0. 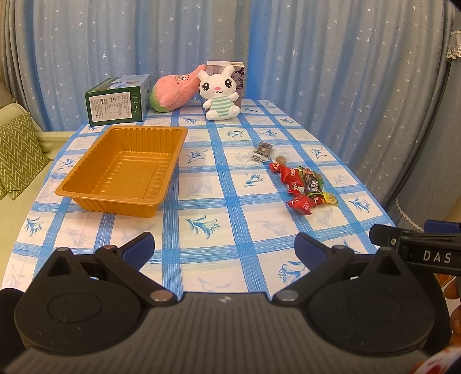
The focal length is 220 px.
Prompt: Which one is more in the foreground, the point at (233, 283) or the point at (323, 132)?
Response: the point at (233, 283)

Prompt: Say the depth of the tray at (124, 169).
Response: 46.8 centimetres

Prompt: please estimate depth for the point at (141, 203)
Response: 30.5 centimetres

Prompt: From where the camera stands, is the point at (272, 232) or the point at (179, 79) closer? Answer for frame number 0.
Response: the point at (272, 232)

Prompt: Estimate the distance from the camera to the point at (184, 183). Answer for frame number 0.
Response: 44.9 centimetres

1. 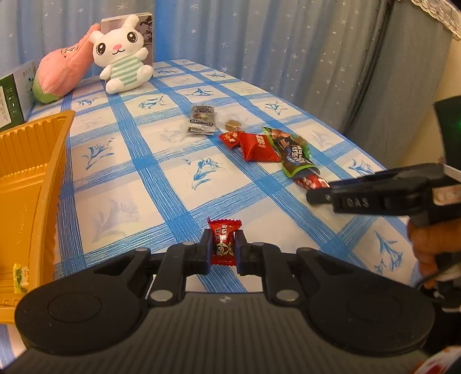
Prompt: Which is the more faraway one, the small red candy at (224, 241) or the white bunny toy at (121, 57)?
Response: the white bunny toy

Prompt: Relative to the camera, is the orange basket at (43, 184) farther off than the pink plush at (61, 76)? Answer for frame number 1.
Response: no

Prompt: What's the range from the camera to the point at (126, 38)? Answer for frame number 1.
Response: 35.7 centimetres

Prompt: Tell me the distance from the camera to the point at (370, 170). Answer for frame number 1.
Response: 30.8 centimetres

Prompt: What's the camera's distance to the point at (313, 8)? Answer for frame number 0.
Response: 65.7 centimetres

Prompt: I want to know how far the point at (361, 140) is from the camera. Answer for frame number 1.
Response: 103.5 centimetres

